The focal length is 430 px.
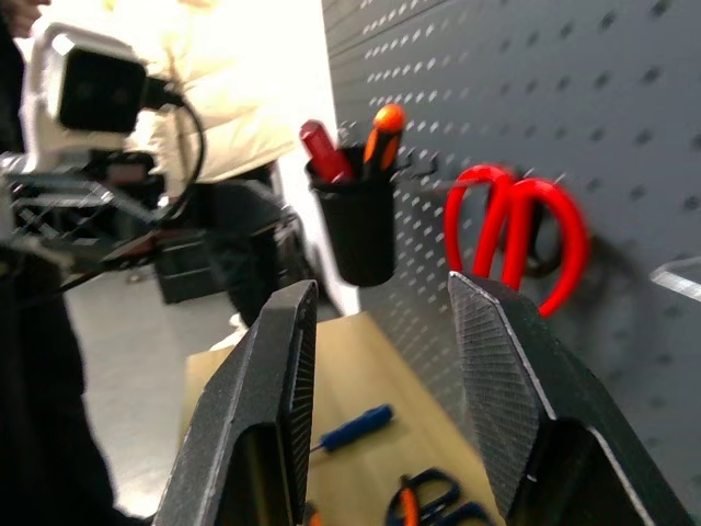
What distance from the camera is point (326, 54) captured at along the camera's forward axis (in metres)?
0.596

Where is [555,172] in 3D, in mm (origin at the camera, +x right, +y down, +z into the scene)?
(121, -51, 246)

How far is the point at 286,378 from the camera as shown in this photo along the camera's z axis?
6.8 centimetres

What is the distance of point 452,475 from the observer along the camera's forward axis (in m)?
0.401

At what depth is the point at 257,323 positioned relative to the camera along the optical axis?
8.0 centimetres

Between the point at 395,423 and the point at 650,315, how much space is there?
0.319 m

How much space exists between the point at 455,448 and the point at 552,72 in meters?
0.350

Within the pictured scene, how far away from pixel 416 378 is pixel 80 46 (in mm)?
469

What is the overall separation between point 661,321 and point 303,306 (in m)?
0.198

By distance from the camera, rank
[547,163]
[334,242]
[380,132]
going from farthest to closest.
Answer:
[334,242] → [380,132] → [547,163]

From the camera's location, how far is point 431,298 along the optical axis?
1.549 ft

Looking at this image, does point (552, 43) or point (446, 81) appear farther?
point (446, 81)

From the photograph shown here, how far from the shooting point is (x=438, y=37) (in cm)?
32.4

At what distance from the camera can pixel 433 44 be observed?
0.335 metres

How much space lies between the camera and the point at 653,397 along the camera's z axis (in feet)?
0.713

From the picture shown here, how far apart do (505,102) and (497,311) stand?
0.237m

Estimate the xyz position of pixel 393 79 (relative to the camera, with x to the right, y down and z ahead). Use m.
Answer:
(0.048, -0.177, 0.416)

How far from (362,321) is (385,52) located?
1.350ft

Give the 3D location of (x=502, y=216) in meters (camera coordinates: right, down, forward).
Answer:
(0.088, -0.025, 0.239)

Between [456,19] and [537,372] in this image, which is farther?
[456,19]

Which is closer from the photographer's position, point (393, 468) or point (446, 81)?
point (446, 81)

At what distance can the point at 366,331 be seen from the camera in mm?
672

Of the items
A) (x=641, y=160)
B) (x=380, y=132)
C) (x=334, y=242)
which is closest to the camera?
(x=641, y=160)
